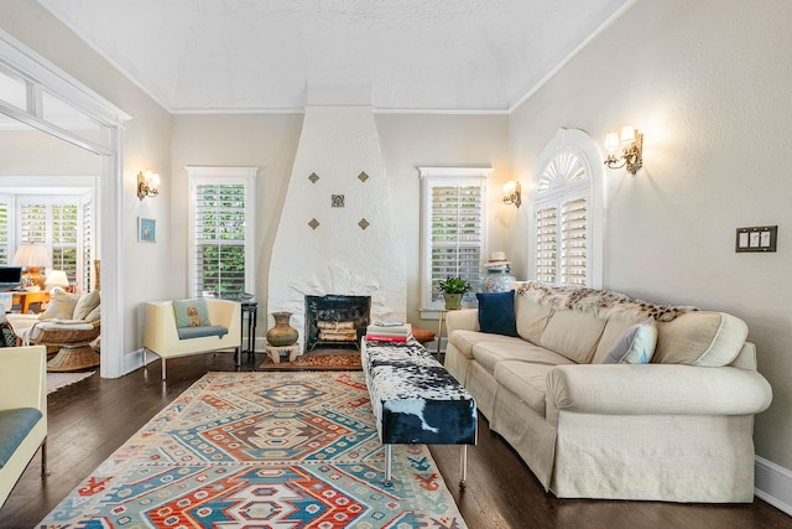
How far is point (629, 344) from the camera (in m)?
2.480
